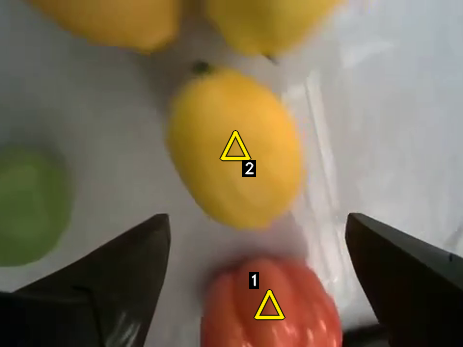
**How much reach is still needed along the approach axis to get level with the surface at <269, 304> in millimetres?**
14

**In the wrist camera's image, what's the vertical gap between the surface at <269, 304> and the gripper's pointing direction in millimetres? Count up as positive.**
-46

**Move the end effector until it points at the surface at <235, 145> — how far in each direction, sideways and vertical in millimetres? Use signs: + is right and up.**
[-8, 31]

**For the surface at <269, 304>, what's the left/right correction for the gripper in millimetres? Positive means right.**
7

